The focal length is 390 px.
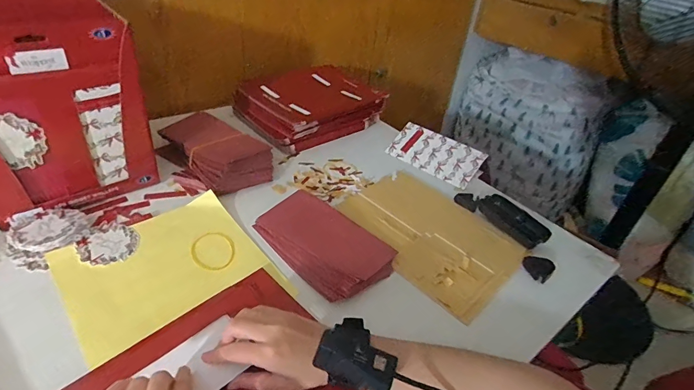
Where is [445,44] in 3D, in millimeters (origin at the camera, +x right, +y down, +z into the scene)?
(354, -539, 1404)

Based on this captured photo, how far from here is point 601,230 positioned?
4.445 ft

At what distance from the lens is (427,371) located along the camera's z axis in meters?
0.37

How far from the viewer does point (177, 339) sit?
42.0cm

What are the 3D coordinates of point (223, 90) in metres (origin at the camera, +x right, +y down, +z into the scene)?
(-0.275, -0.233, 0.874)

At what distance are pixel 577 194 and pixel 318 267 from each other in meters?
1.18

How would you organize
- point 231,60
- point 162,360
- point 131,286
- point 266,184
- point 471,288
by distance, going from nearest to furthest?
point 162,360
point 131,286
point 471,288
point 266,184
point 231,60

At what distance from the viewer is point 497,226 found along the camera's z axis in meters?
0.61

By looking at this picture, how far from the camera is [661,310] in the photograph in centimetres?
125.5

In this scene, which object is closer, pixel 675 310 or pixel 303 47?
pixel 303 47

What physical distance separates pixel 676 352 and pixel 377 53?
118.0cm

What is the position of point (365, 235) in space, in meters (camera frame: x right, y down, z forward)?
(0.026, 0.057, 0.554)

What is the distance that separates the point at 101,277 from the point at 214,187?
198 mm

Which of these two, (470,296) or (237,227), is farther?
(237,227)

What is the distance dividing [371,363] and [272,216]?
0.29 metres

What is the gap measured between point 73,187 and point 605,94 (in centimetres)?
137.0

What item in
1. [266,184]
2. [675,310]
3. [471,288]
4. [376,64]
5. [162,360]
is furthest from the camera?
[675,310]

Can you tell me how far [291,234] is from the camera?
542mm

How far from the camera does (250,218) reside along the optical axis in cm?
56.7

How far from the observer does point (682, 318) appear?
1237mm

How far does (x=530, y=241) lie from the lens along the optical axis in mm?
581

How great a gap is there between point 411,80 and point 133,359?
1.38m

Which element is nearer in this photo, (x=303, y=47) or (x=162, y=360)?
(x=162, y=360)
